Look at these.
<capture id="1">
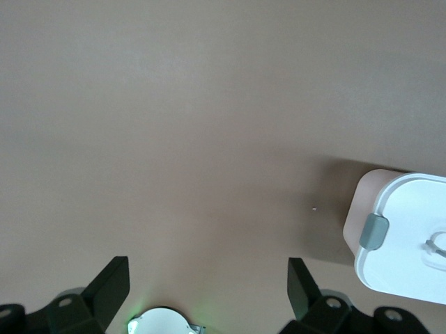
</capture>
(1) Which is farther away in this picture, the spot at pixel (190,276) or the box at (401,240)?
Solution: the spot at pixel (190,276)
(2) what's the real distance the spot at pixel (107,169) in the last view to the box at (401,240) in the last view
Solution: 62.2 cm
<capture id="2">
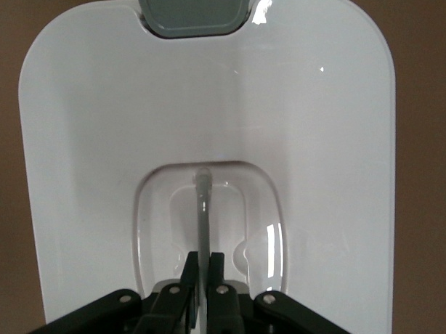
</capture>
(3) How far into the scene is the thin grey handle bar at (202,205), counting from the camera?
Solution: 16.8 cm
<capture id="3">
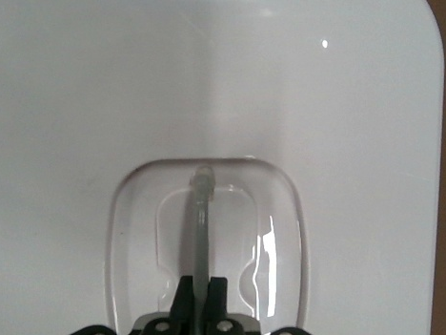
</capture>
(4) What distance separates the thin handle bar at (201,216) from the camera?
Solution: 16.9 cm
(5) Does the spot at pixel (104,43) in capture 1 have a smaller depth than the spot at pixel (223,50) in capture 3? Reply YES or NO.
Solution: NO
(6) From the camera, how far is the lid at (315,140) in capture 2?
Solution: 16.3 cm
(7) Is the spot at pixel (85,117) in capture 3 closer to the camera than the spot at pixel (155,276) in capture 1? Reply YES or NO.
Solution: YES
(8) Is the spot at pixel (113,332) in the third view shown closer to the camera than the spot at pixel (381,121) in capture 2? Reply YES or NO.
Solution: YES
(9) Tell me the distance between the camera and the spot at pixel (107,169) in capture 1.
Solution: 63.1 cm
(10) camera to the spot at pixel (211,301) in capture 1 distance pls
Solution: 70.9 cm
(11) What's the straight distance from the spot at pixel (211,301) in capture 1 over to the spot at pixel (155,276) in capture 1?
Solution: 16.0 cm
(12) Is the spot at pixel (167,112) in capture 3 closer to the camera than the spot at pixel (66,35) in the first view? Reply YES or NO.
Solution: YES
